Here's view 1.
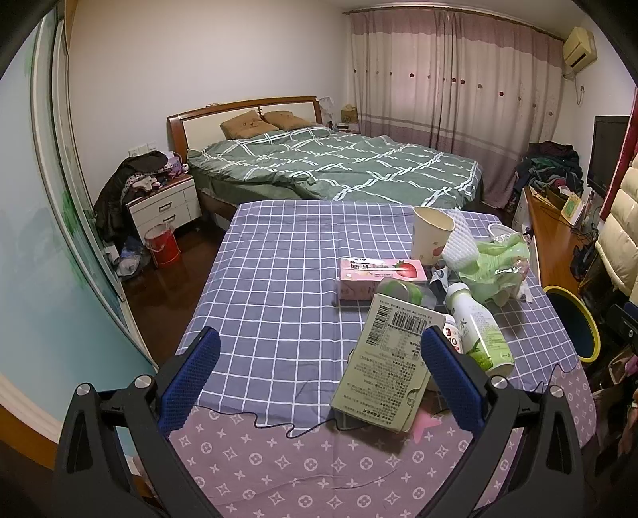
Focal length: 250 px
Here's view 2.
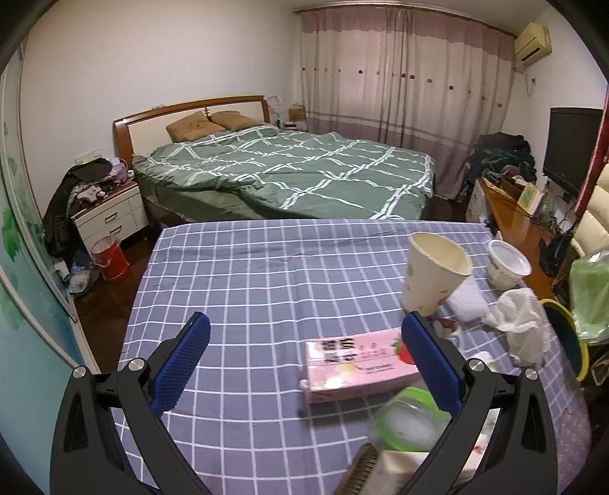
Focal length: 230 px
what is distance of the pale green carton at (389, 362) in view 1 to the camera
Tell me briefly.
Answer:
Roughly 20.5 cm from the viewpoint.
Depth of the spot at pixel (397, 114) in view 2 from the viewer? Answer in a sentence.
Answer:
It's roughly 240.6 cm from the lens.
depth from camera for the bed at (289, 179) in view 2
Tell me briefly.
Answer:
Close to 110.5 cm.
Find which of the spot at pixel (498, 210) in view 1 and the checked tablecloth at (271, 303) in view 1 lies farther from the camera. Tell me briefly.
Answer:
Farther: the spot at pixel (498, 210) in view 1
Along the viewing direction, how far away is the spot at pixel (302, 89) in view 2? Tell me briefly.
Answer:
Close to 288.4 cm.
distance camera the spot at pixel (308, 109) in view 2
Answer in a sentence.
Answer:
I'd estimate 296.8 cm.
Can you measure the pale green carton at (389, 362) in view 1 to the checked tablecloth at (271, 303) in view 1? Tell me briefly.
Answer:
Roughly 19.4 cm in a straight line.
